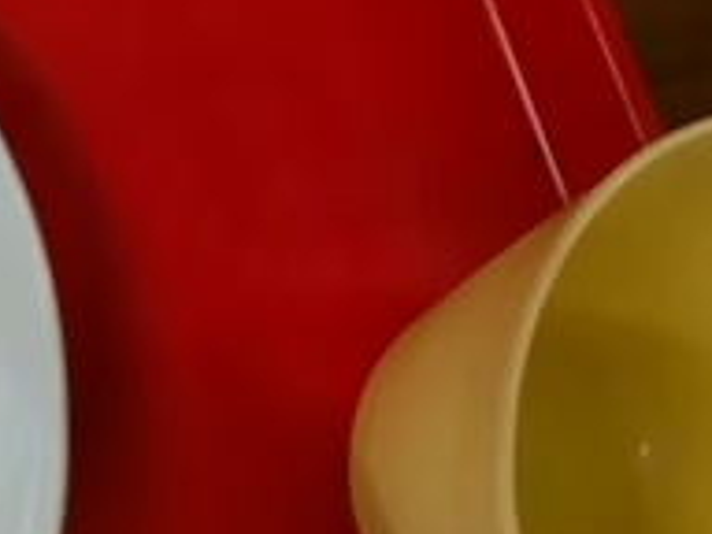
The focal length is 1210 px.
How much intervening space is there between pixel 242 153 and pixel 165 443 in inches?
1.89

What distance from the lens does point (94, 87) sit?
194 millimetres

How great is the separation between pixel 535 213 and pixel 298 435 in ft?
0.187

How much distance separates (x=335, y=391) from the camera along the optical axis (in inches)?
7.78

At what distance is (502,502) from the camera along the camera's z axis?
11.4 cm

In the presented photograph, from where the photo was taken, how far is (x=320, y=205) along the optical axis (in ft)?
0.662

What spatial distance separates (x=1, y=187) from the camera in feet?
0.546

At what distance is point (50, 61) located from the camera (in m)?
0.192

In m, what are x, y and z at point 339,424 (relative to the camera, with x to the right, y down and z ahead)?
(-0.003, 0.025, 0.197)

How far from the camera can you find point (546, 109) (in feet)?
0.702

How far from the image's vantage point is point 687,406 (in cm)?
19.6

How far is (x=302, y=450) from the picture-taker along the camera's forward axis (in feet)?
0.639

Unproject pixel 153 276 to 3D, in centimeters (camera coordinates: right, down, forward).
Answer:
(-3.2, 0.1, 19.2)

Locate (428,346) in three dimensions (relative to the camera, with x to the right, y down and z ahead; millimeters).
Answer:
(9, 10, 161)
